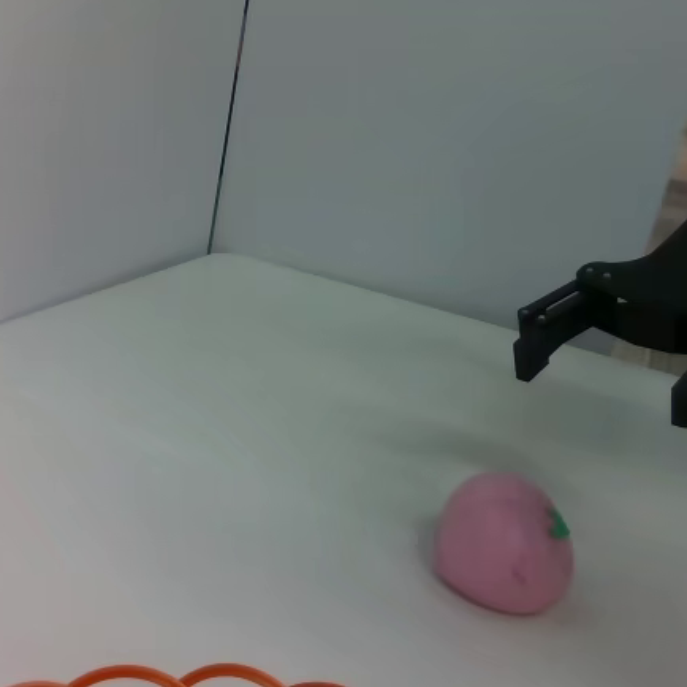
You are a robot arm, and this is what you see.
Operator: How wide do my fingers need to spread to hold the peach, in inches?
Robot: 2.3 in
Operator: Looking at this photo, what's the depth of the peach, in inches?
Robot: 15.6 in
